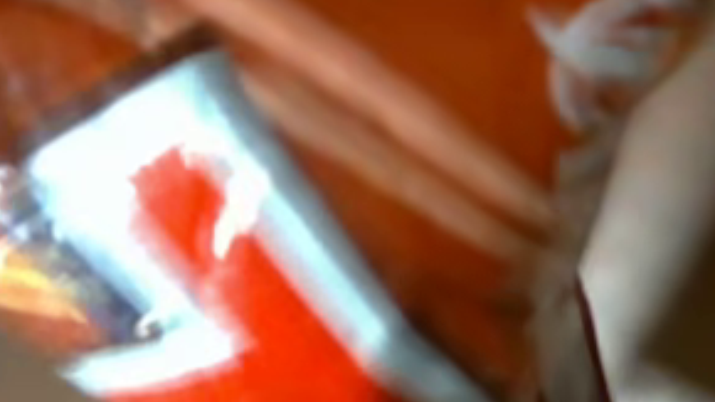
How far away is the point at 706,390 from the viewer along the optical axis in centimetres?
17.2

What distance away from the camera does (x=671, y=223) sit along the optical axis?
0.170 metres

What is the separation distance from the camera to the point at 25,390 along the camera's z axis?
36.2 centimetres

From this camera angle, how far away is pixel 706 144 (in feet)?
0.533

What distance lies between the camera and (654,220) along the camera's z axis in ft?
0.566

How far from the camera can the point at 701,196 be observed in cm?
16.5

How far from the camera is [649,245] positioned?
0.570ft

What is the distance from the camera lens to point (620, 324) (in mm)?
182
